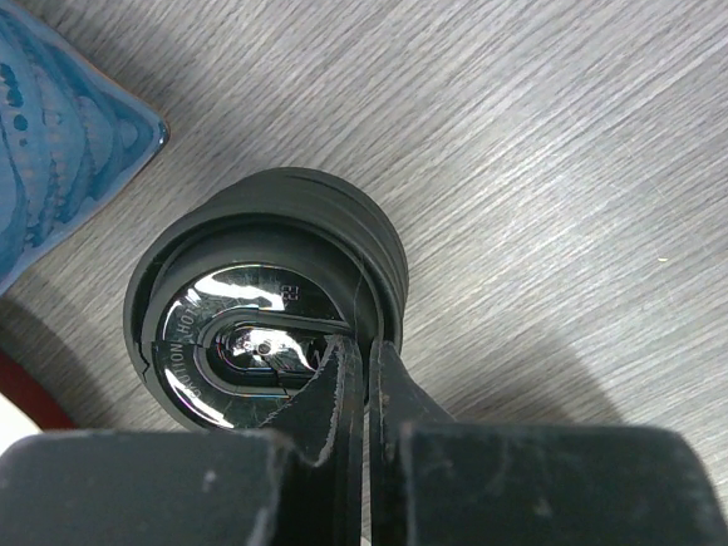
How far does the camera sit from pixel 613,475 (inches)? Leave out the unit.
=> 1.3
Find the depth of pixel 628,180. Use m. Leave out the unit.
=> 0.172
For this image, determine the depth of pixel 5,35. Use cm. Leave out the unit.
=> 16.5
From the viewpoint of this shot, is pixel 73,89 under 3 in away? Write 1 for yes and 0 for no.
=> 0
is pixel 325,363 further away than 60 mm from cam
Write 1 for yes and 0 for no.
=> 1
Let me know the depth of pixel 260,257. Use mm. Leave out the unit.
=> 139
